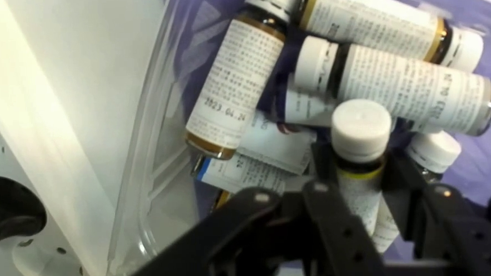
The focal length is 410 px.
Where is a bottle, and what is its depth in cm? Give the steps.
Location: (255, 36)
Edge pixels: (216, 55), (267, 77)
Size in the image = sqrt((267 - 216)^2 + (77 - 55)^2) = 56 px
Physical size ≈ 2.3 cm
Distance from the camera = focal length * physical size / size in the image = 410 * 2.3 / 56 = 16.8 cm
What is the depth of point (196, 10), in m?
0.189
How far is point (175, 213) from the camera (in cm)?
25.2
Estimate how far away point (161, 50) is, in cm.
20.1
